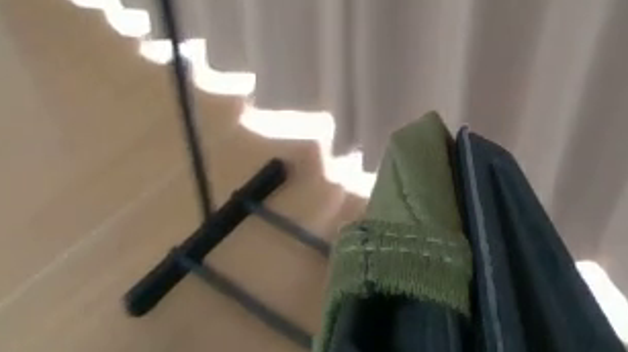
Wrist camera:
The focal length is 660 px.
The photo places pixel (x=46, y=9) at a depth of 1.58 meters.
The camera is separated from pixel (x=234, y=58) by 1.31 meters.
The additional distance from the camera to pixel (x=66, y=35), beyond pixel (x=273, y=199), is 0.31 meters.
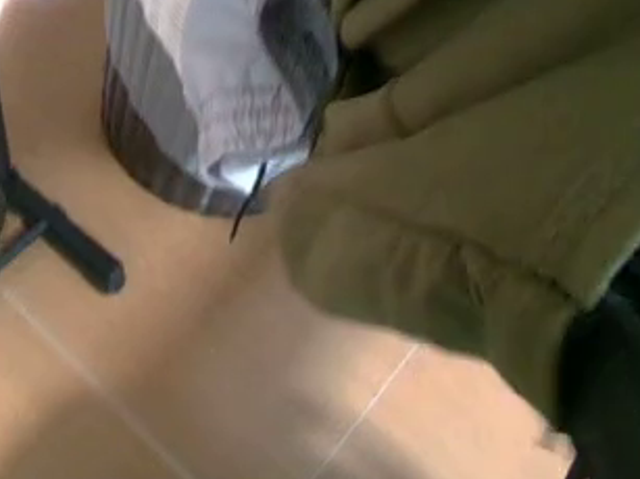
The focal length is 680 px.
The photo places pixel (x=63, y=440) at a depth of 0.72 meters.
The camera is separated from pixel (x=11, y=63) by 0.91 meters.
